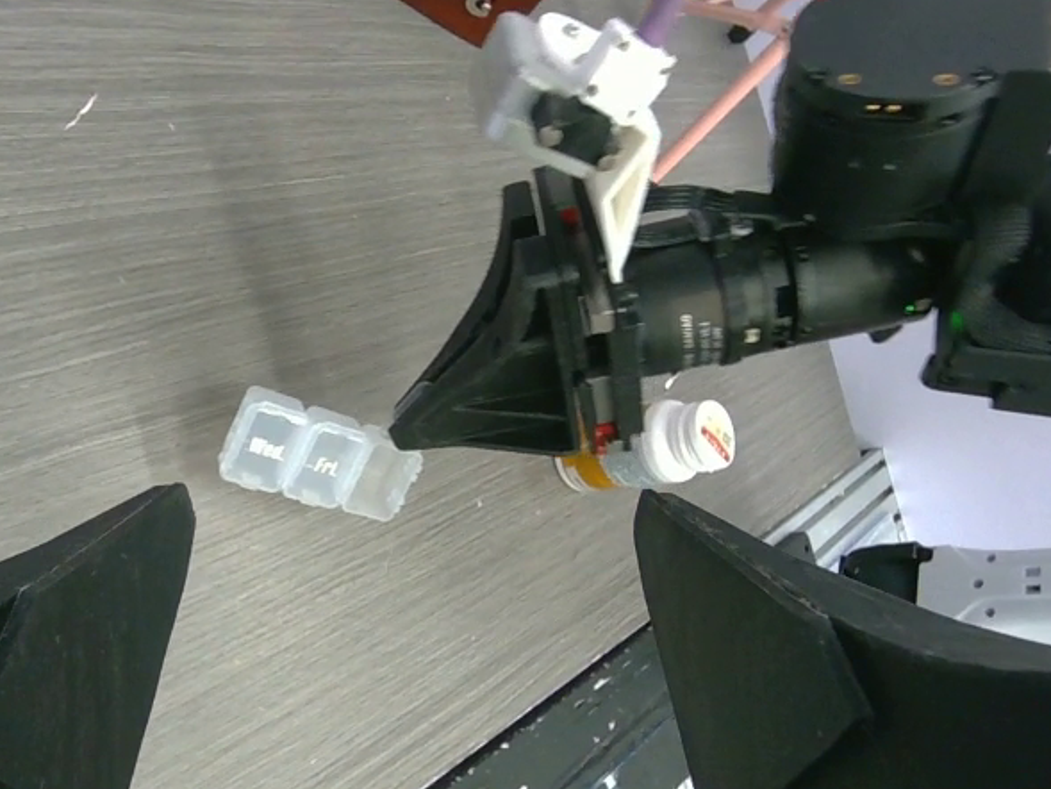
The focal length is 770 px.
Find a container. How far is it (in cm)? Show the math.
Pixel: (300, 454)
Opposite edges: (230, 429), (406, 490)
Span in pixels = sqrt((406 - 230)^2 + (490 - 429)^2) = 186 px
Actual span: about 8.5 cm
Depth = focal length * actual span / span in pixels = 770 * 8.5 / 186 = 35.2 cm
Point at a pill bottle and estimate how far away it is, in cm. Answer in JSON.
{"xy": [684, 445], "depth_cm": 43.5}
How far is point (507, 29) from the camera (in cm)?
22.0
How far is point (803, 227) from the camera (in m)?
0.257
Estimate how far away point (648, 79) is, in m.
0.213
